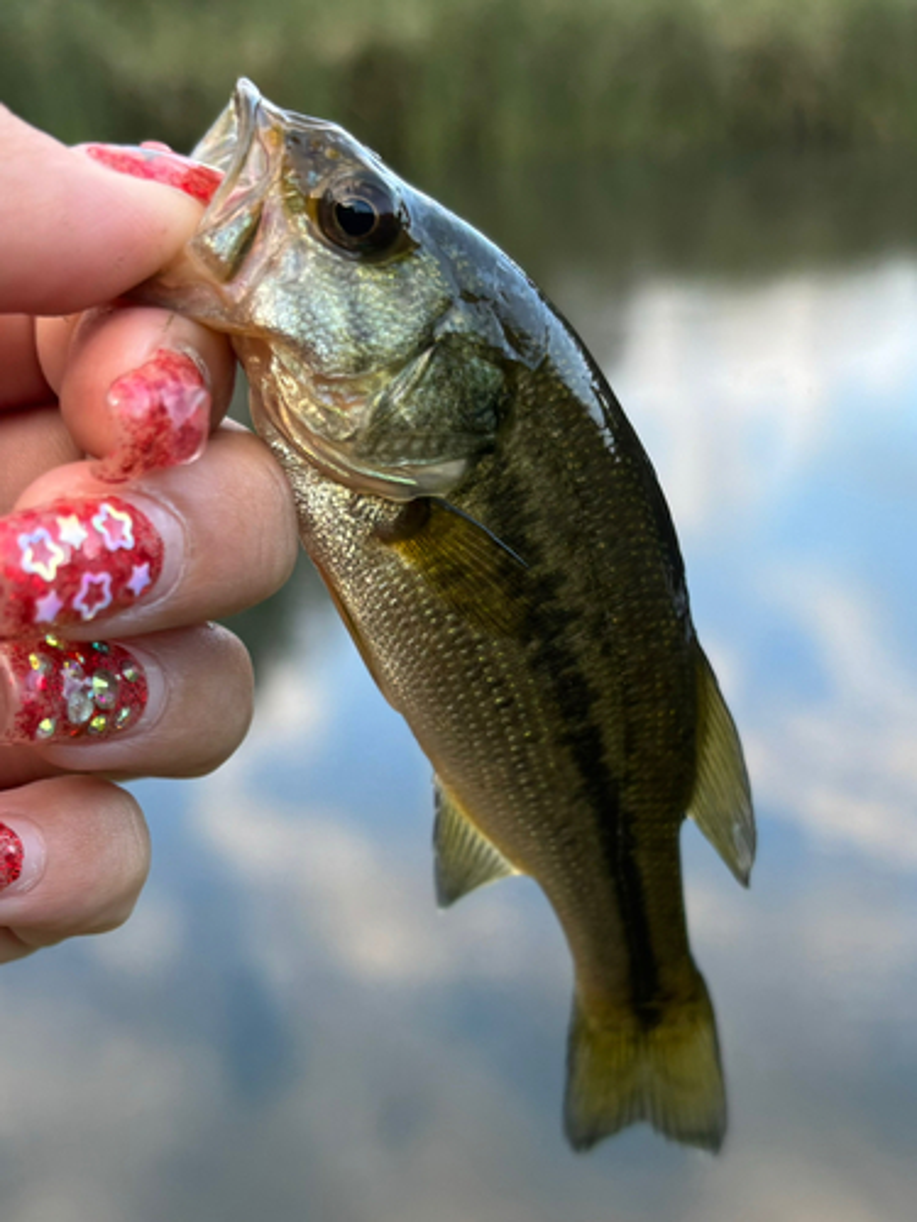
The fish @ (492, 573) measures 3.5 cm across.
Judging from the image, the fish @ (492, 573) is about 12.0 cm long.
